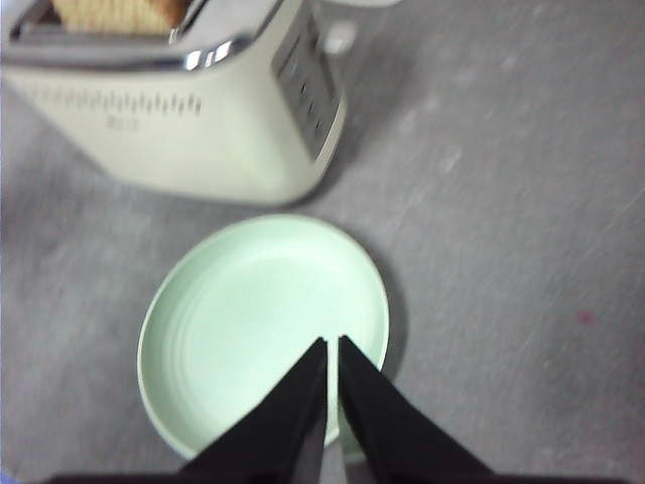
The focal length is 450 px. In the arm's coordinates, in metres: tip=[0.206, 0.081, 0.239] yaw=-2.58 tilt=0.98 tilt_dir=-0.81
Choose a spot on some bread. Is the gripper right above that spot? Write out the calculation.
Bread: at (131, 19)
Where the gripper would land: (421, 462)
Error right in the image ≈ -0.158 m
Error up in the image ≈ 0.267 m
Image right, in the arm's axes = (cos(yaw), sin(yaw)) = (cos(-2.58), sin(-2.58)) = (-0.846, -0.533)
Image up, in the arm's axes = (-sin(yaw), cos(yaw)) = (0.533, -0.846)
Move = error right · image right + error up · image up = -0.158 · (-0.846, -0.533) + 0.267 · (0.533, -0.846) = (0.276, -0.142) m
New position = tip + move = (0.206, 0.081) + (0.276, -0.142) = (0.482, -0.061) m
Length of the move = √(0.276² + (-0.142)²) = 0.310 m
Lined up (within 0.02 m)? 0.310 ≥ 0.02, so no
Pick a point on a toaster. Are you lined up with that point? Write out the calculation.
Toaster: at (223, 108)
Where the gripper would land: (421, 462)
Error right in the image ≈ -0.096 m
Error up in the image ≈ 0.199 m
Image right, in the arm's axes = (cos(yaw), sin(yaw)) = (cos(-2.58), sin(-2.58)) = (-0.846, -0.533)
Image up, in the arm's axes = (-sin(yaw), cos(yaw)) = (0.533, -0.846)
Move = error right · image right + error up · image up = -0.096 · (-0.846, -0.533) + 0.199 · (0.533, -0.846) = (0.187, -0.117) m
New position = tip + move = (0.206, 0.081) + (0.187, -0.117) = (0.393, -0.036) m
Length of the move = √(0.187² + (-0.117)²) = 0.221 m
Lined up (within 0.02 m)? 0.221 ≥ 0.02, so no
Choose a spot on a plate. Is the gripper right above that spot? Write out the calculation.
Plate: at (274, 282)
Where the gripper would land: (421, 462)
Error right in the image ≈ -0.109 m
Error up in the image ≈ 0.141 m
Image right, in the arm's axes = (cos(yaw), sin(yaw)) = (cos(-2.58), sin(-2.58)) = (-0.846, -0.533)
Image up, in the arm's axes = (-sin(yaw), cos(yaw)) = (0.533, -0.846)
Move = error right · image right + error up · image up = -0.109 · (-0.846, -0.533) + 0.141 · (0.533, -0.846) = (0.167, -0.061) m
New position = tip + move = (0.206, 0.081) + (0.167, -0.061) = (0.373, 0.020) m
Length of the move = √(0.167² + (-0.061)²) = 0.178 m
Lined up (within 0.02 m)? 0.178 ≥ 0.02, so no
